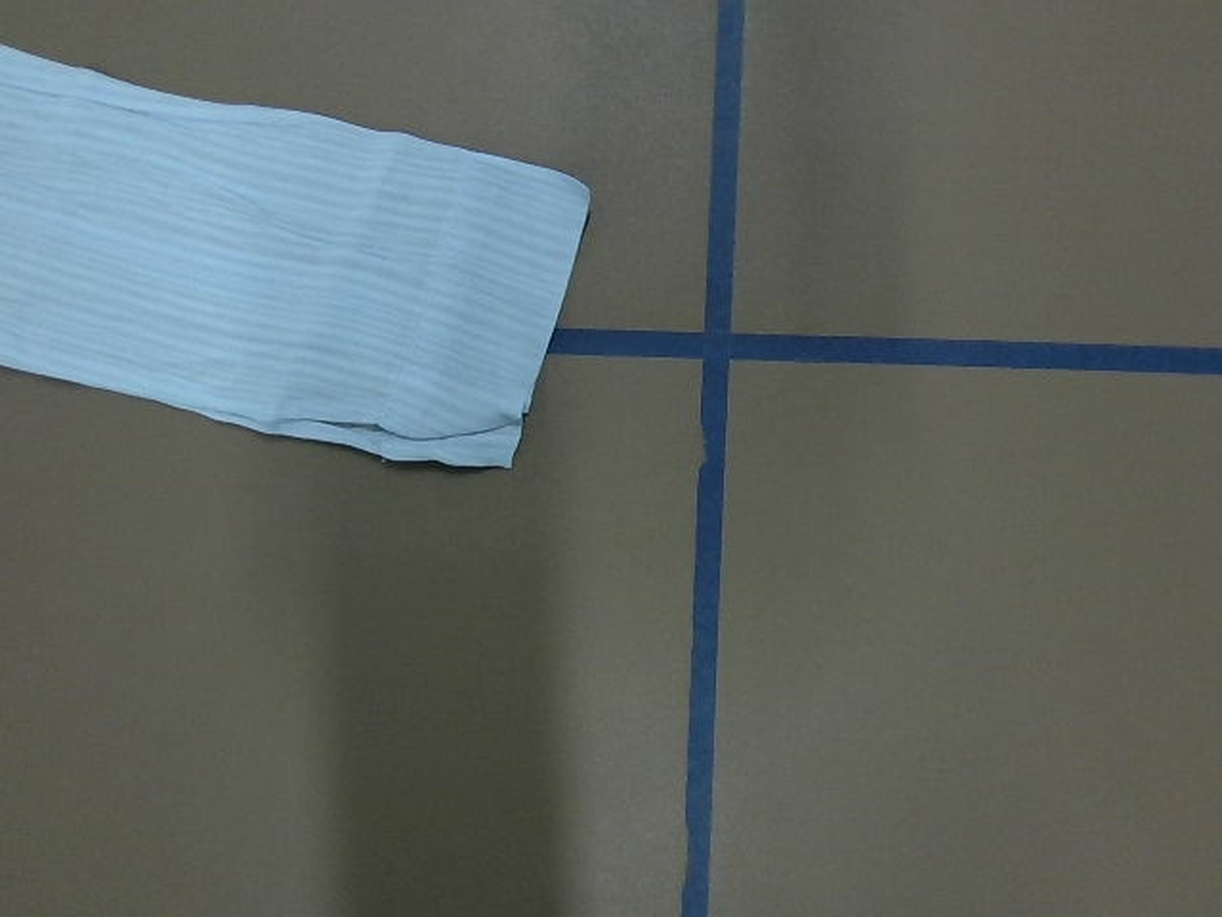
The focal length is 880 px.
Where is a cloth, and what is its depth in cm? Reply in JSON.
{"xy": [302, 276], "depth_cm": 33.8}
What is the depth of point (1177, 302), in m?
0.330
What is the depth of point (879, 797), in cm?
33.4
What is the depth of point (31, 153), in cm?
34.2
